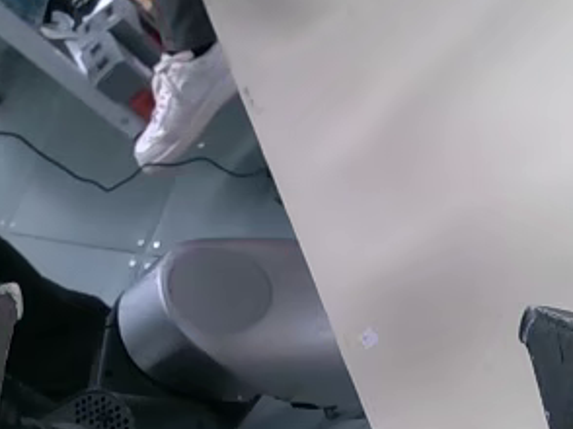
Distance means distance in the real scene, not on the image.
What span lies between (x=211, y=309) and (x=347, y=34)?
8.31 inches

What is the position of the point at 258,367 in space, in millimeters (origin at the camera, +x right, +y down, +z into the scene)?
(-15, 81, 402)

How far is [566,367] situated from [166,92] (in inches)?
55.04

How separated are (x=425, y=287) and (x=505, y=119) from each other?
0.138ft

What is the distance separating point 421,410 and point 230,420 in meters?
0.252

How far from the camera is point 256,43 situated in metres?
0.247

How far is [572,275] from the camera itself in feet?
0.505

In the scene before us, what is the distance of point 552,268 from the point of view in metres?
0.157

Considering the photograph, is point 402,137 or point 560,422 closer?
point 560,422

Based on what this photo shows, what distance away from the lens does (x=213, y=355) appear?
393mm

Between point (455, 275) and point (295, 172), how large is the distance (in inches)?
2.41

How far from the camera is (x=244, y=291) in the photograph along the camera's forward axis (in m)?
0.413

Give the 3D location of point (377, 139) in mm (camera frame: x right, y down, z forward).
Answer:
(23, -19, 201)

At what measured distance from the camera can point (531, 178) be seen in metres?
0.169

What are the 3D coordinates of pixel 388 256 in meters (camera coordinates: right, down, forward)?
(0.024, 0.010, 0.183)

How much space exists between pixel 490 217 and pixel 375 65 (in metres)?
0.062

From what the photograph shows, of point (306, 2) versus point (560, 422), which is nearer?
point (560, 422)

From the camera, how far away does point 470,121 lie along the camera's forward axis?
186 millimetres

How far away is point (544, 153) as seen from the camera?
170 mm

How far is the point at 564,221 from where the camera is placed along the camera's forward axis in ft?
0.525
